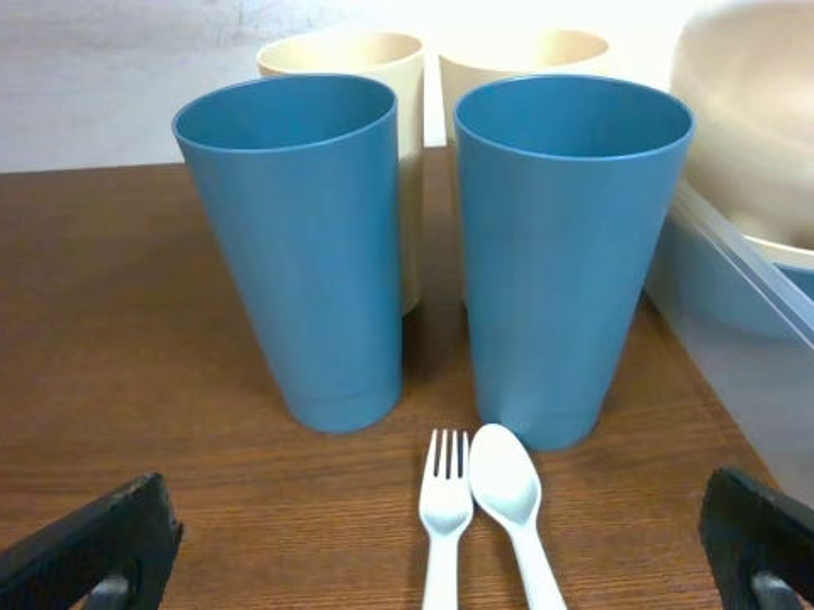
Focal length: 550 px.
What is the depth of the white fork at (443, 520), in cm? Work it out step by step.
True span ≈ 2.3 cm
Opposite edges: (421, 520), (470, 520)
Span in the image = 470 - 421 = 49 px
Depth = focal length * true span / span in the image = 550 * 2.3 / 49 = 25.8 cm
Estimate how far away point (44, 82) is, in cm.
53.5
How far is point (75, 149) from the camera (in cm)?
57.9
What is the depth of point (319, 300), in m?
0.241
